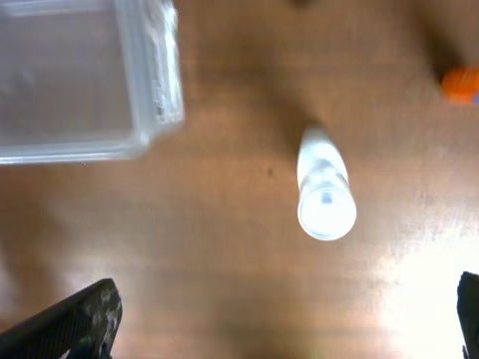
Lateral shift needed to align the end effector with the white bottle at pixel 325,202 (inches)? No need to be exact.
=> 1in to the right
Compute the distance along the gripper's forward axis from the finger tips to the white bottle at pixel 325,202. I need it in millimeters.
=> Around 77mm
